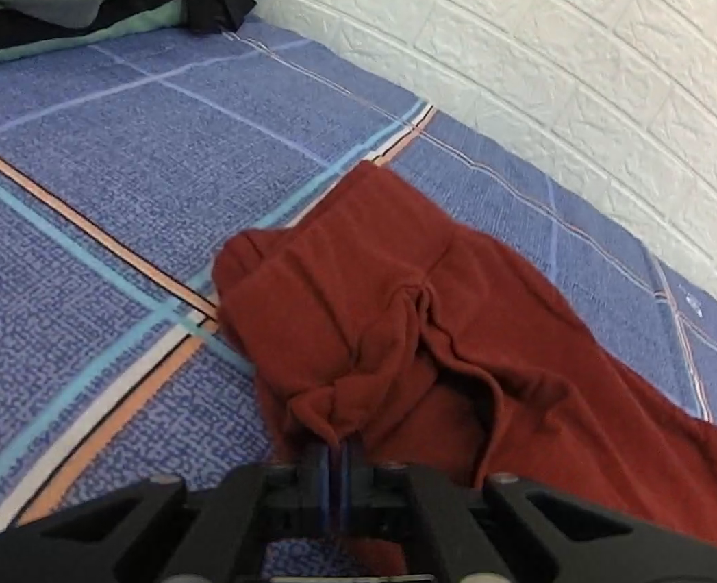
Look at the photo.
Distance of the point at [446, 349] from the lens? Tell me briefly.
That's 8.3 inches.

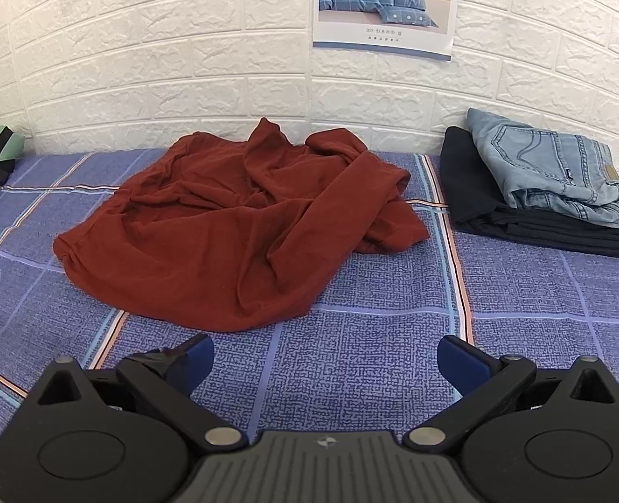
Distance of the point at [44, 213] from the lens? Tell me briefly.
That's 15.5 inches.

